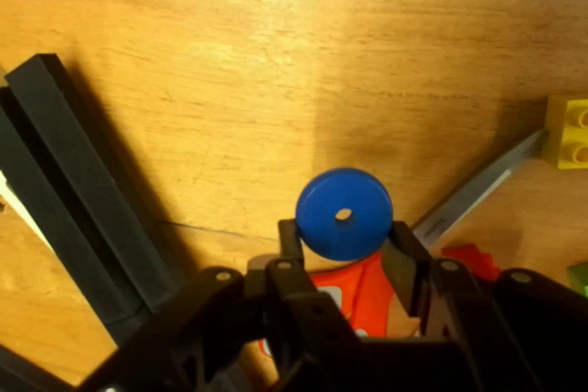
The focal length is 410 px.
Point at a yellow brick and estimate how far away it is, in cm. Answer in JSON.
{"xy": [586, 116], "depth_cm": 18.1}
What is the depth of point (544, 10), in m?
0.184
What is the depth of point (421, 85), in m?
0.206
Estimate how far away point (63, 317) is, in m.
0.311
